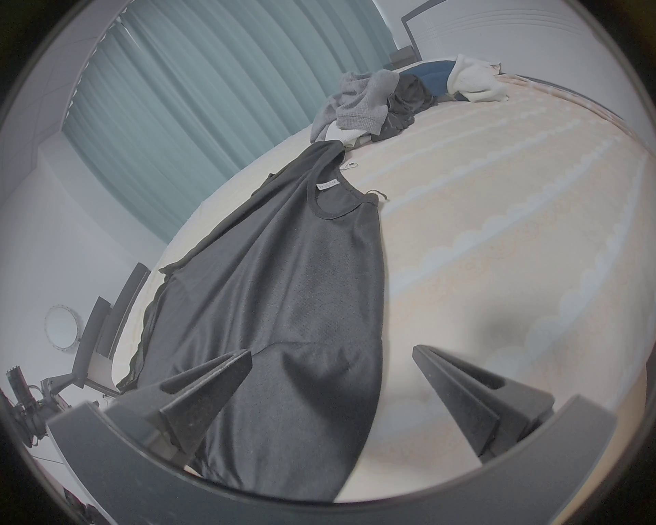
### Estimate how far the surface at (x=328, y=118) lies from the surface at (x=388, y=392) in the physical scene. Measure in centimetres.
The distance separating the surface at (x=388, y=392) and the surface at (x=328, y=118) is roughly 46.9 cm.

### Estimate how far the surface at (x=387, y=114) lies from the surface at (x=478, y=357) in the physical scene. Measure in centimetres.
The distance separating the surface at (x=478, y=357) and the surface at (x=387, y=114) is roughly 36.1 cm.

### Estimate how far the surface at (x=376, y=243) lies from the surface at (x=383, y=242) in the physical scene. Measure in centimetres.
The distance separating the surface at (x=383, y=242) and the surface at (x=376, y=243) is roughly 0.7 cm.

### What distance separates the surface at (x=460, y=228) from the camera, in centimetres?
In camera coordinates, the surface at (x=460, y=228) has a depth of 11.4 cm.

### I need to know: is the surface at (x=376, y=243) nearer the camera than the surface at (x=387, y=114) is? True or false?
True

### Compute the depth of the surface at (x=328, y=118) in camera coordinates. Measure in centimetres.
The distance between the lens and the surface at (x=328, y=118) is 33.1 cm.

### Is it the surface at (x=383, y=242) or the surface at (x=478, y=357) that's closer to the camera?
Between the surface at (x=383, y=242) and the surface at (x=478, y=357), the one that comes first in depth is the surface at (x=478, y=357).

